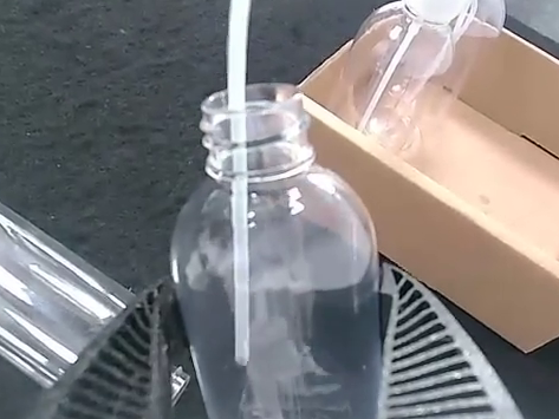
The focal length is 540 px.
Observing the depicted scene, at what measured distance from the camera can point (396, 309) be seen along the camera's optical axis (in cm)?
11.7

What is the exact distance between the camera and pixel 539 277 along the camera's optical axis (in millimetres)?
219

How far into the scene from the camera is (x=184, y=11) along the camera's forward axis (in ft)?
1.095

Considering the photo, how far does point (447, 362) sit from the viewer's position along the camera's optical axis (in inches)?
3.87

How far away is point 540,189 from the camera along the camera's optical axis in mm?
308

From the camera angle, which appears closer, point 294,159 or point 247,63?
point 294,159

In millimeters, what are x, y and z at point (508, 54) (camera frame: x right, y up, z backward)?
(132, 89, -313)

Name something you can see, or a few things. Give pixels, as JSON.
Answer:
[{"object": "tube", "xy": [238, 118]}, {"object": "open clear bottle", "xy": [273, 295]}]

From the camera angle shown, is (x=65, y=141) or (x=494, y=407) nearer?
(x=494, y=407)

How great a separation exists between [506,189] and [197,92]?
0.590ft

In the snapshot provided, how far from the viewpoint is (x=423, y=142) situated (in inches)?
12.26

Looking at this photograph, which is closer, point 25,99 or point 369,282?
point 369,282

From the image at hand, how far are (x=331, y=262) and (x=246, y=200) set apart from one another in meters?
0.023

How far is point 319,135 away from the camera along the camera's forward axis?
24.1 centimetres

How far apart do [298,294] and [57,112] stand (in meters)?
0.198

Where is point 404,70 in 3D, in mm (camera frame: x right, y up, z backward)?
(51, 57, -219)

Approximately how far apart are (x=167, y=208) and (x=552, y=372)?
0.617ft

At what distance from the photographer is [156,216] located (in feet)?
0.793
